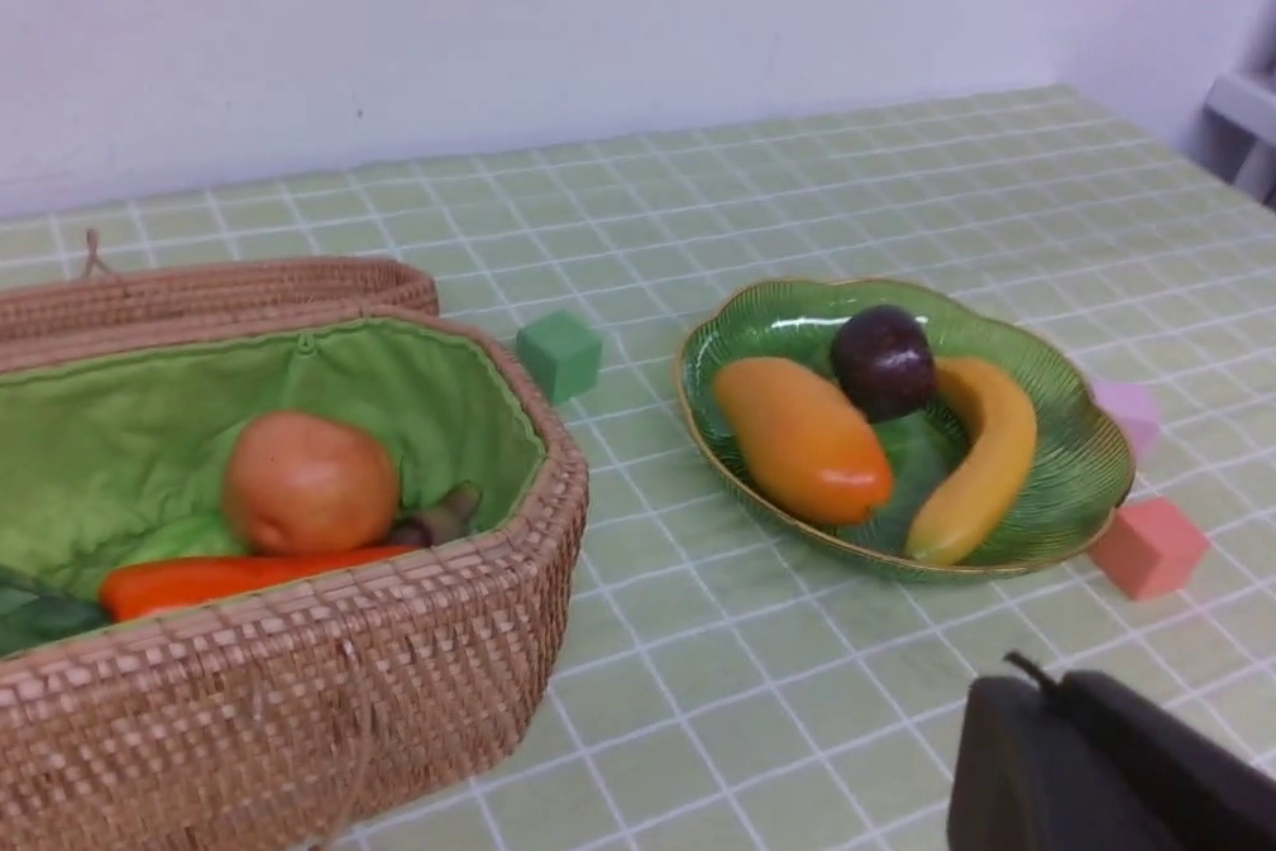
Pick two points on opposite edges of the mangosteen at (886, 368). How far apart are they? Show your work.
Real size ≈ 6.2 cm
Edges: (859, 313), (908, 412)
Apparent size = √((908 − 859)² + (412 − 313)²) = 110 px
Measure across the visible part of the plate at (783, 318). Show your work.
Real size ≈ 24.2 cm
Edges: (697, 327), (1106, 528)
Apparent size = √((1106 − 697)² + (528 − 327)²) = 456 px
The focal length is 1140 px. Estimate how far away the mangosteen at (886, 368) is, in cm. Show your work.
Depth = focal length × real size / apparent size = 1140 × 6.2 / 110 = 64.3 cm
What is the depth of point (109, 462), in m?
0.47
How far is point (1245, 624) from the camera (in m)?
0.60
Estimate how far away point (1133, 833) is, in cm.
8.9
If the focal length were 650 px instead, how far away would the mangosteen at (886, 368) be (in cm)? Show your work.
Depth = focal length × real size / apparent size = 650 × 6.2 / 110 = 36.6 cm
